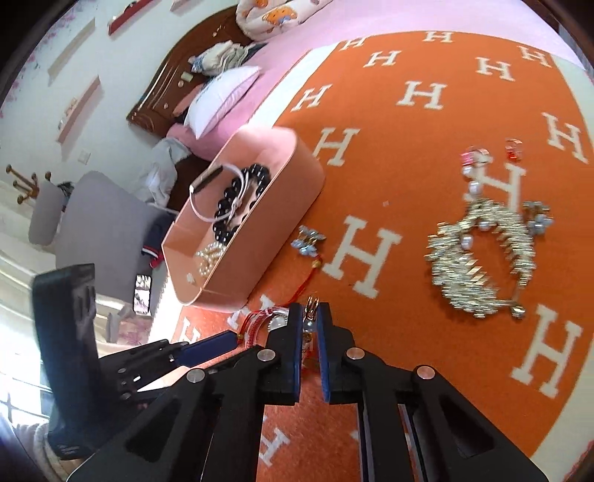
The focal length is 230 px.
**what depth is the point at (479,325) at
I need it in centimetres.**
9.7 cm

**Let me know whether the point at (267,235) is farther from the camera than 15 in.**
no

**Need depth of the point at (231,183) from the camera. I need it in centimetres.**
25.3 cm

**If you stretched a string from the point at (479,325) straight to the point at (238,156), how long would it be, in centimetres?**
27.7 cm

